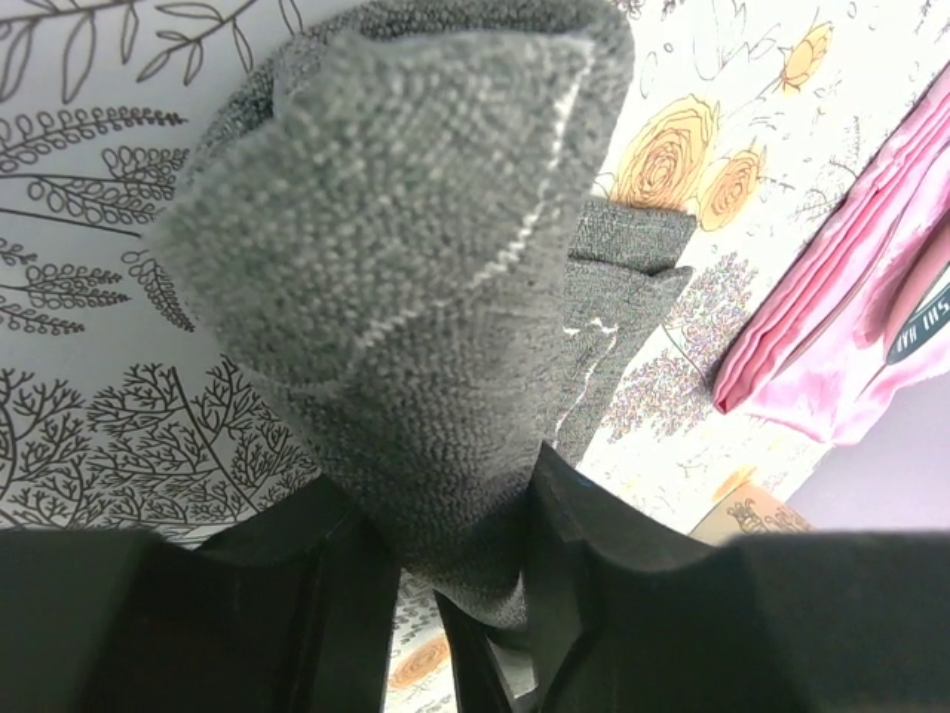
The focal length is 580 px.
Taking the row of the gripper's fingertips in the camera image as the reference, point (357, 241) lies above it.
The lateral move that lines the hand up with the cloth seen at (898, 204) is 185 mm right.
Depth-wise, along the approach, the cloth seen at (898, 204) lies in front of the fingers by 126 mm.
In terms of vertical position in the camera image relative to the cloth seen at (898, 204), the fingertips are further down.
